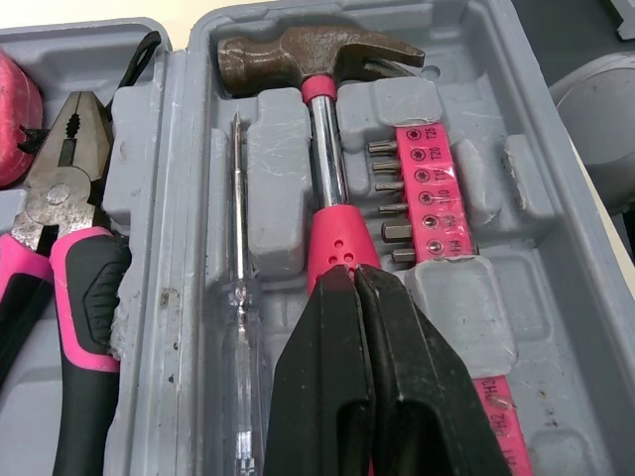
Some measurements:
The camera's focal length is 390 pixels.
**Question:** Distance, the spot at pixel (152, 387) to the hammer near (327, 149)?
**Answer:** About 8.4 cm

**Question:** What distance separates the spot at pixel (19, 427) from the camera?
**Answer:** About 10.4 cm

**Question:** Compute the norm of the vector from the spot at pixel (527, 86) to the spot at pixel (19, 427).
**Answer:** About 18.0 cm

